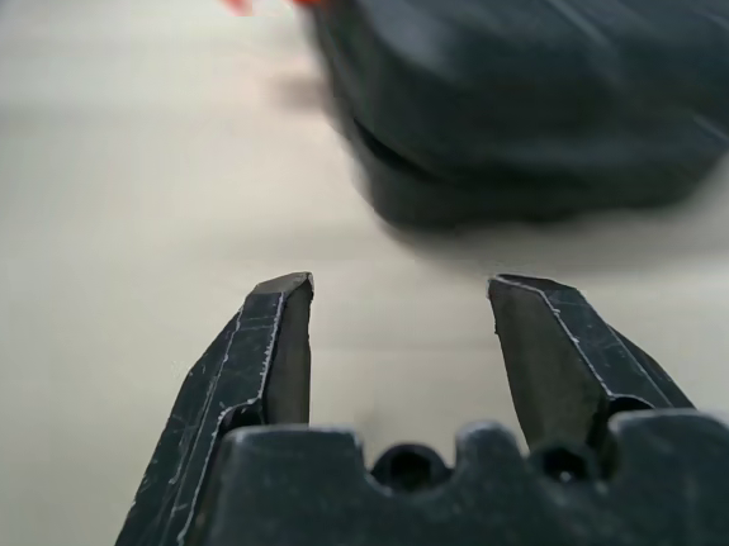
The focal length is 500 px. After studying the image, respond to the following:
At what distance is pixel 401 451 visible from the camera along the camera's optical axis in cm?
6.3

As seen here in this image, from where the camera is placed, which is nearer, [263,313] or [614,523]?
[614,523]

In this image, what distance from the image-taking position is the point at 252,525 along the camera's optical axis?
5.3cm

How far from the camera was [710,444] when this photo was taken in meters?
0.06

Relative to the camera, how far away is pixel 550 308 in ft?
0.25

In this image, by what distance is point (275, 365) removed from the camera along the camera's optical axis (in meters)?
0.07

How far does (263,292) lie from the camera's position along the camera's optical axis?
8.2 centimetres

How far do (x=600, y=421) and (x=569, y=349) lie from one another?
0.01 m

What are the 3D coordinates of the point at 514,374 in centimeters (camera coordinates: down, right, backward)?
(2.0, 2.9, -9.6)

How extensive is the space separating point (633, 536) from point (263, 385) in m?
0.04

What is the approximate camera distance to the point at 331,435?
6.0 cm

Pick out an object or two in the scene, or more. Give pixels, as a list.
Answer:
- case (538, 101)

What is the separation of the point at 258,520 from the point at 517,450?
3.2cm

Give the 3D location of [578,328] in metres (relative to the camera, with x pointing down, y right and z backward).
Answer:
(0.008, 0.031, -0.072)

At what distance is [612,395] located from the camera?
62 millimetres

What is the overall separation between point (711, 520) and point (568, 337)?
26 millimetres

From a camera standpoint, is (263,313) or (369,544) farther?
(263,313)
